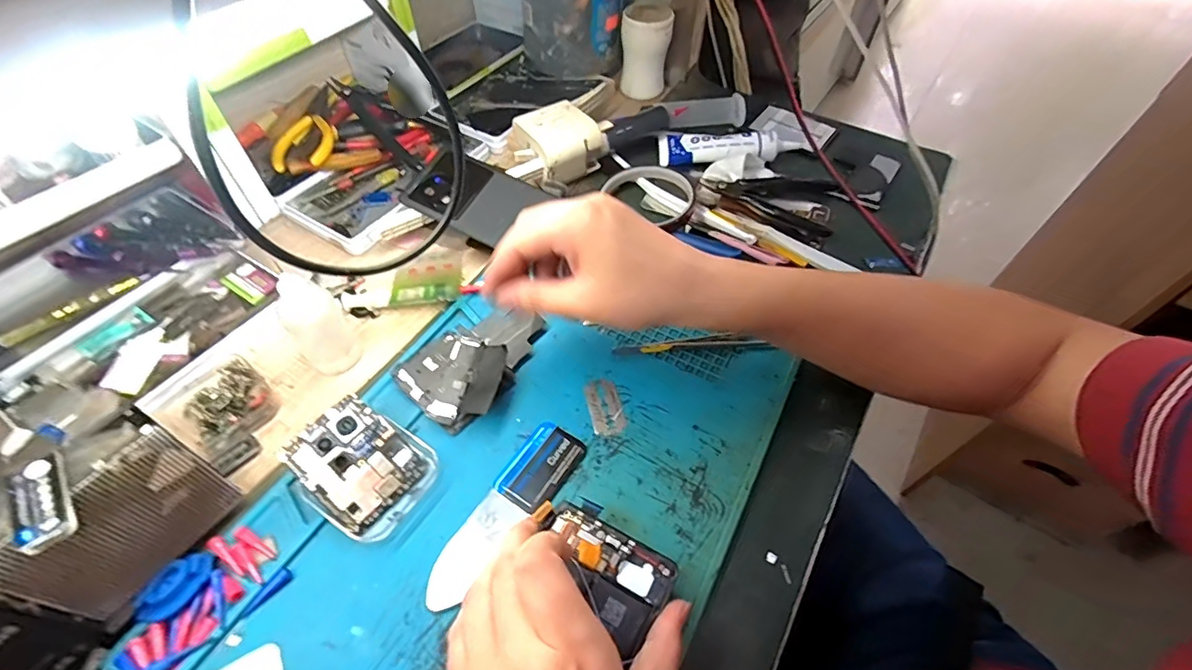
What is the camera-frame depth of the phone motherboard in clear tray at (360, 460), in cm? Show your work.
Edges: (309, 424), (409, 511)
Real size across the view ≈ 7.8 cm
Apparent size = √((409 − 309)² + (511 − 424)²) = 133 px
Focal length ≈ 520 px
Distance = focal length × real size / apparent size = 520 × 7.8 / 133 = 30.5 cm
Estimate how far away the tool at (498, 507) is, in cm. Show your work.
Edges: (567, 432), (427, 609)
Real size across the view ≈ 13.2 cm
Apparent size = √((567 − 427)² + (609 − 432)²) = 226 px
Distance = focal length × real size / apparent size = 520 × 13.2 / 226 = 30.4 cm
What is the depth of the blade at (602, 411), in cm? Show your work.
Edges: (598, 379), (612, 436)
Real size across the view ≈ 3.9 cm
Apparent size = √((612 − 598)² + (436 − 379)²) = 59 px
Distance = focal length × real size / apparent size = 520 × 3.9 / 59 = 34.4 cm
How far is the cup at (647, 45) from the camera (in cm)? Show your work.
Edges: (648, 3), (645, 100)
Real size across the view ≈ 10.8 cm
Apparent size = √((648 − 645)² + (100 − 3)²) = 97 px
Distance = focal length × real size / apparent size = 520 × 10.8 / 97 = 57.9 cm
